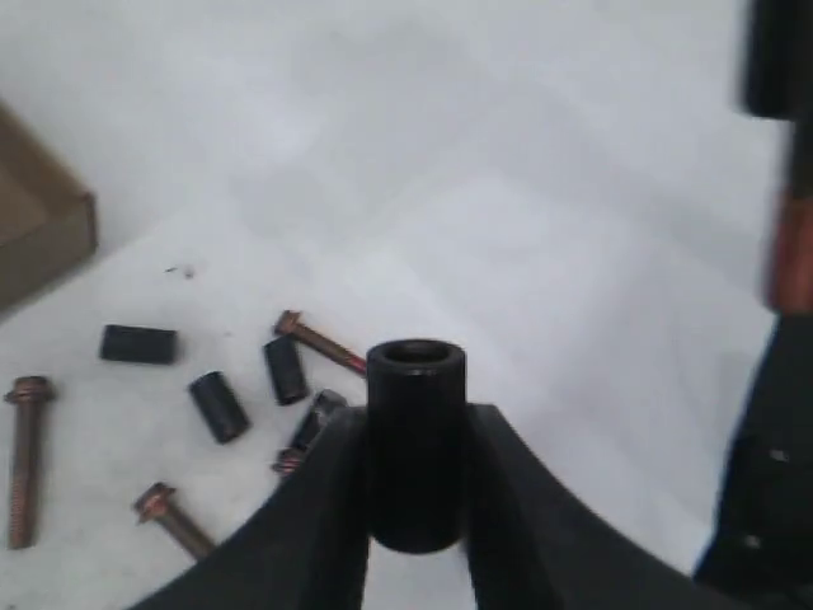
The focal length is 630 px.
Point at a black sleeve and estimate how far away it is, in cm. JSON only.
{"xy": [418, 383], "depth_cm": 10.3}
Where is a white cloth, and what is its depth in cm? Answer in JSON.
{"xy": [534, 191], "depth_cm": 49.4}
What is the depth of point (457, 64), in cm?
53.8
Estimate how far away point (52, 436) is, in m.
0.300
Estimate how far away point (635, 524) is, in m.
0.380
